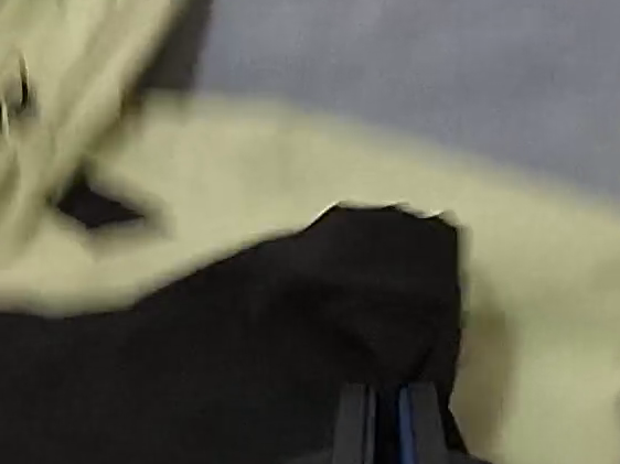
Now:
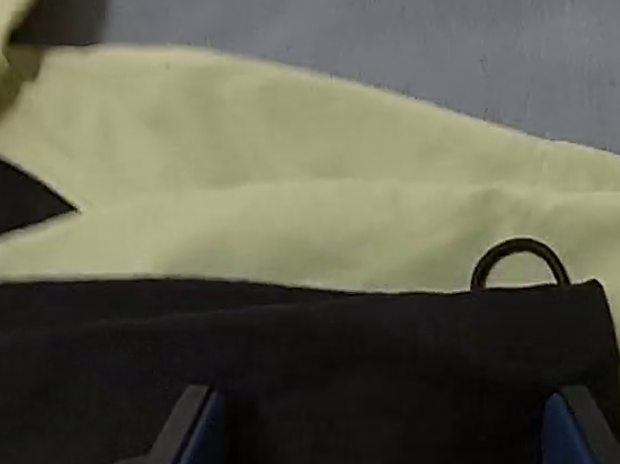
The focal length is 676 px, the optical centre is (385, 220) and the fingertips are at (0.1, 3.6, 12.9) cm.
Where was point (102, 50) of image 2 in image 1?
[197, 99]
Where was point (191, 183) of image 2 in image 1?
[269, 203]
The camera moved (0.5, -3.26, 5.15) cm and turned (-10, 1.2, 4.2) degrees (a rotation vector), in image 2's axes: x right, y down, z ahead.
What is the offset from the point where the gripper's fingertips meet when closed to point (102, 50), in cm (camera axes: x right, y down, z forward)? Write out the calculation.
In image 1: (197, 99)
Lens distortion: too large to triangulate
Depth ≈ 20.9 cm
Right of the camera ≈ -9.6 cm
Down from the camera ≈ -5.8 cm
Offset = (right, down, depth) - fingertips = (-9.6, -5.8, 20.9) - (0.1, 3.6, 12.9) = (-9.7, -9.4, 8.0) cm
Is that point where the fingertips would close? no
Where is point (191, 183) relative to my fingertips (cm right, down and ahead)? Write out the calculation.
In image 1: (269, 203)
Lens distortion: small
Without the rotation = (269, 203) rotated by (10, -1.2, -4.2) degrees = (247, 92)
Parallax in y = 92 - 183 = -91 px
Pixels from centre = 92 - 220 = -128 px
Depth = (focal length * move down - pixels from centre * move ahead) / parallax = (676 * (-3.26) - (-128) * 5.15) / (-91) = (-2203.76 - (-659.2)) / (-91) = -1544.56 / (-91) = 17.0 cm
Right of the camera ≈ -5.0 cm
Down from the camera ≈ -1.0 cm
Offset = (right, down, depth) - fingertips = (-5.0, -1.0, 17.0) - (0.1, 3.6, 12.9) = (-5.1, -4.6, 4.1) cm
Is that point where the fingertips would close? no
